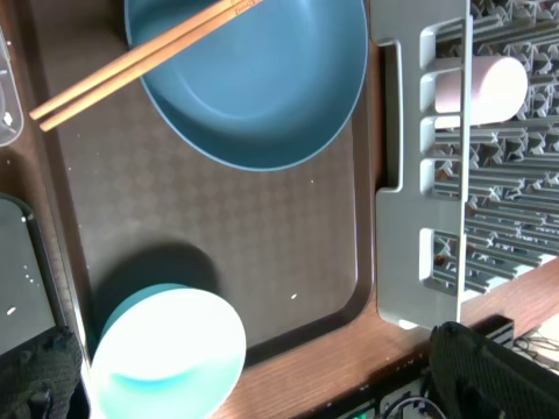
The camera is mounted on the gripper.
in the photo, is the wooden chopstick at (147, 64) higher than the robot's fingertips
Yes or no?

Yes.

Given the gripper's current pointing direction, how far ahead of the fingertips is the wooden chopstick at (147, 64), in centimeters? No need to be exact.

About 18cm.

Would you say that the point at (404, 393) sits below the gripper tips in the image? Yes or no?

Yes.

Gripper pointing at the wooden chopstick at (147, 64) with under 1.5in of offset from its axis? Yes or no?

No.

